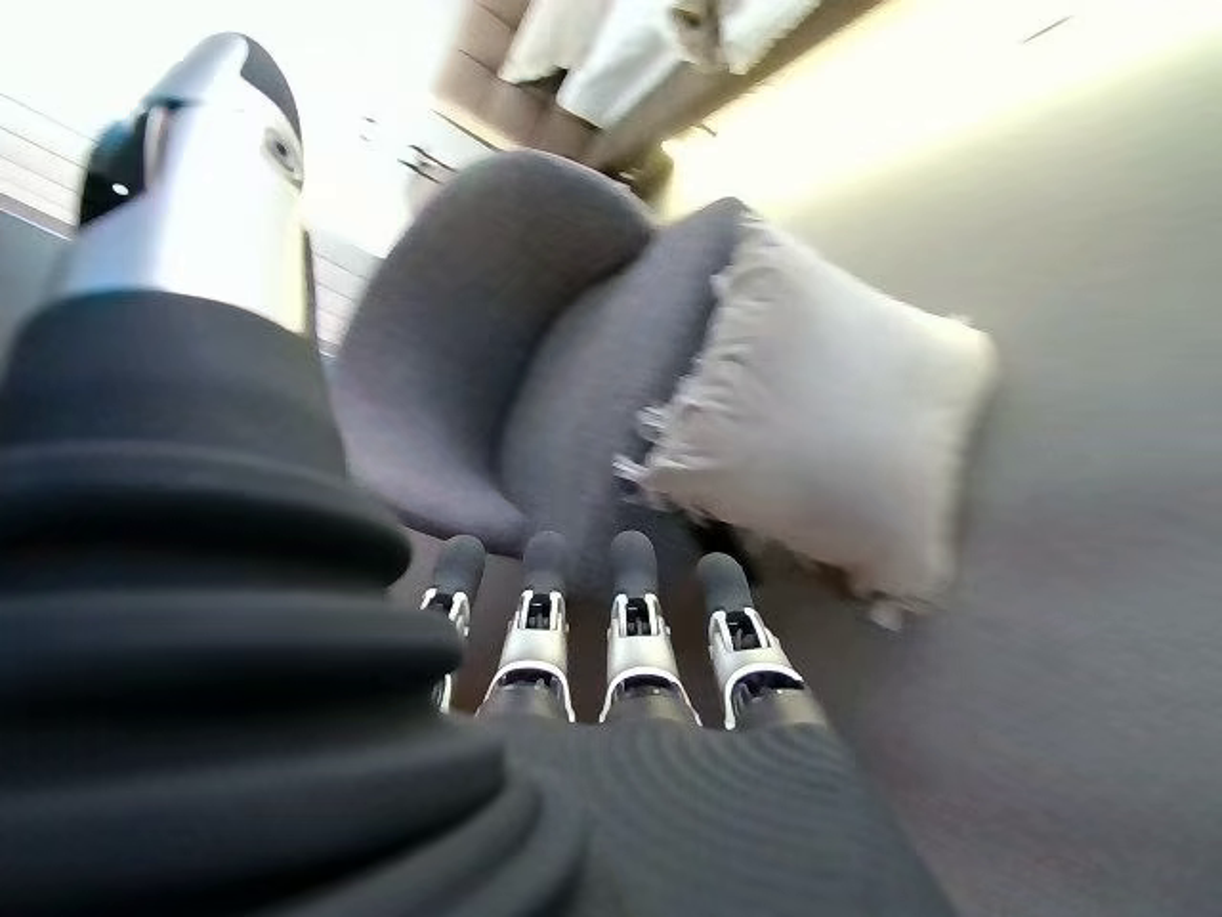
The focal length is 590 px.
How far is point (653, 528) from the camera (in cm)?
79.4
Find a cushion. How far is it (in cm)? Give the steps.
Location: (816, 430)
Opposite edges: (779, 539), (892, 299)
Size in pixels = √((892 − 779)² + (539 − 299)²) = 265 px
Real size ≈ 33.2 cm
Distance from the camera = focal length × real size ÷ size in pixels = 590 × 33.2 ÷ 265 = 73.9 cm
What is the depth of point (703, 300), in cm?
82.5
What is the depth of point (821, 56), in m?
1.31
